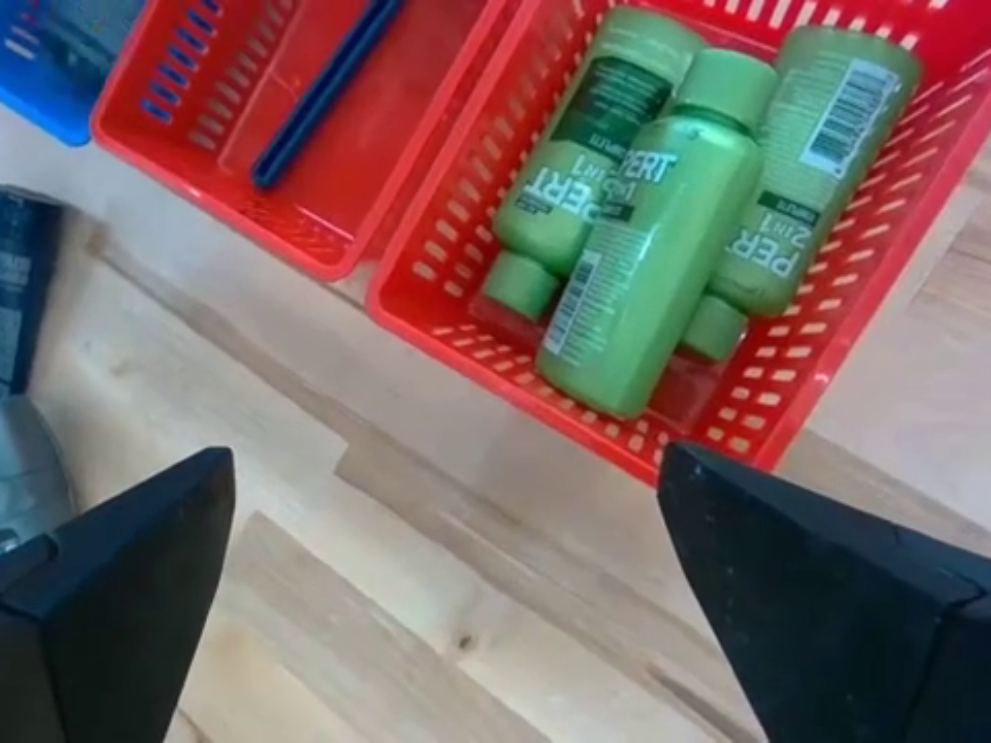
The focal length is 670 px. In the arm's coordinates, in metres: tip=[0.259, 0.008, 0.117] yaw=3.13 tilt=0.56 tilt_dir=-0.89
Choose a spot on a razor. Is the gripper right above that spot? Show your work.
Razor: at (331, 85)
Spot straight below the gripper: (570, 445)
Gap right in the image ≈ -0.084 m
Gap up in the image ≈ 0.133 m
Image right, in the arm's axes = (cos(yaw), sin(yaw)) = (cos(3.13), sin(3.13)) = (-1.000, 0.012)
Image up, in the arm's axes = (-sin(yaw), cos(yaw)) = (-0.012, -1.000)
Move = gap right × image right + gap up × image up = -0.084 × (-1.000, 0.012) + 0.133 × (-0.012, -1.000) = (0.082, -0.134) m
Target = tip + move = (0.259, 0.008) + (0.082, -0.134) = (0.341, -0.126) m
Distance to move = √(0.082² + (-0.134)²) = 0.157 m
Lined up (within 0.02 m)? 0.157 ≥ 0.02, so no
